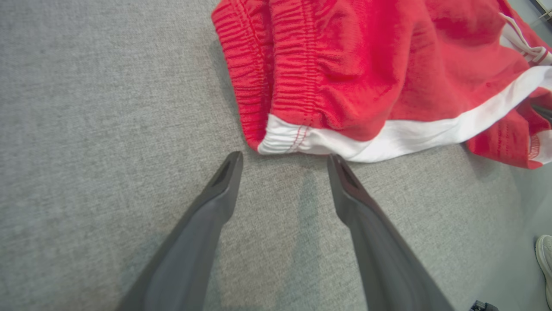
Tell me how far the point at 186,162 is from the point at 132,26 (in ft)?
0.270

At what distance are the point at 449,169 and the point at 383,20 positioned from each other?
13.7 cm

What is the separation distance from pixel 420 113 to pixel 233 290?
0.436ft

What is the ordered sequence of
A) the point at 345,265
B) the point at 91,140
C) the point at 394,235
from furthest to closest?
the point at 345,265 → the point at 91,140 → the point at 394,235

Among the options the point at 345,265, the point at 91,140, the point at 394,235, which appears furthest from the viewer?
the point at 345,265

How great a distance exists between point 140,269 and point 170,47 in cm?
10.8

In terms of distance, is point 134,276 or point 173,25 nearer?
point 134,276

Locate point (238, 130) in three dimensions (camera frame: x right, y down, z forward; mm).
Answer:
(-20, -10, 111)

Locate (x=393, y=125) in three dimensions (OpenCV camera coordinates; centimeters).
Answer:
(6.9, -1.4, 12.1)

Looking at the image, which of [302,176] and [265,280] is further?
[302,176]

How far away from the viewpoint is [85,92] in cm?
9.2

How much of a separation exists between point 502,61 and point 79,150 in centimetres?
27.6

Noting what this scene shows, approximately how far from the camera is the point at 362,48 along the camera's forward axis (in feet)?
0.292

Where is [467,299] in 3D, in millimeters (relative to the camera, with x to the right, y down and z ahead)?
(148, 117, 150)

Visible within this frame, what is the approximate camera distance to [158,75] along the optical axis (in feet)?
0.348

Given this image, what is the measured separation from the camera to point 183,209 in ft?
0.300

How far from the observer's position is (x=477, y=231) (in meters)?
0.161

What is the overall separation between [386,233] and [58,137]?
0.429 feet

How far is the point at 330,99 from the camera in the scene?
89 mm

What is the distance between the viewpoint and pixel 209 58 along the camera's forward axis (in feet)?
0.390

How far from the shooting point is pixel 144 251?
82 mm

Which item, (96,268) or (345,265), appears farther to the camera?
(345,265)

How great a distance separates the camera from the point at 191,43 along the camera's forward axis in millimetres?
119
